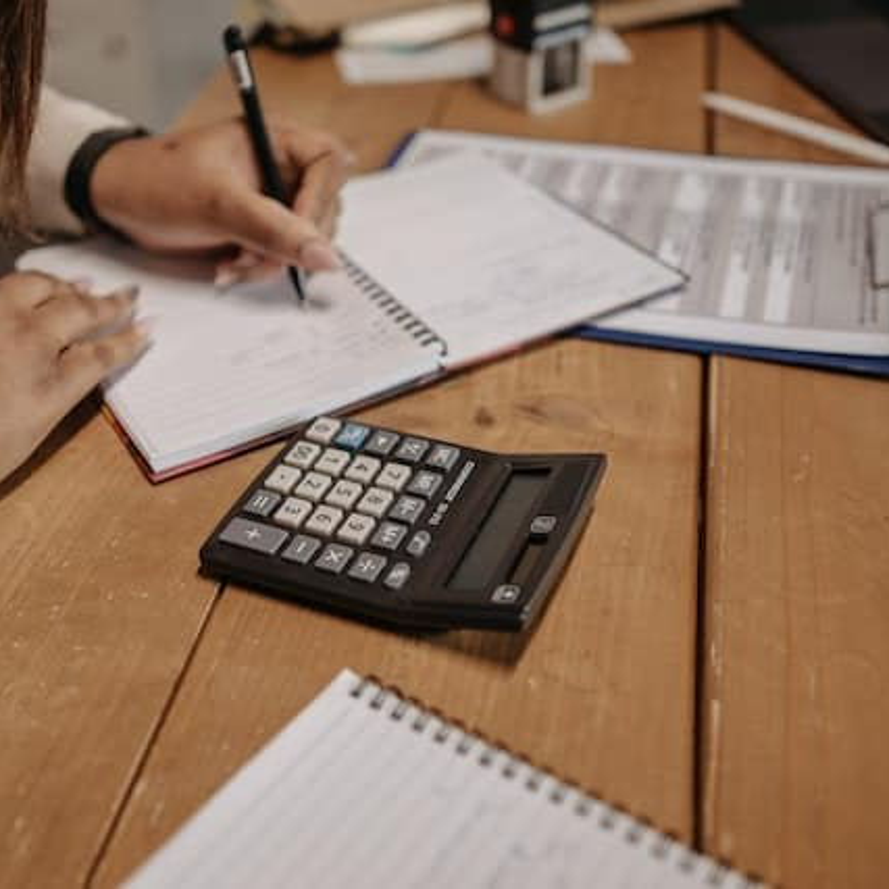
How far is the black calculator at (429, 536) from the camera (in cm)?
52.1
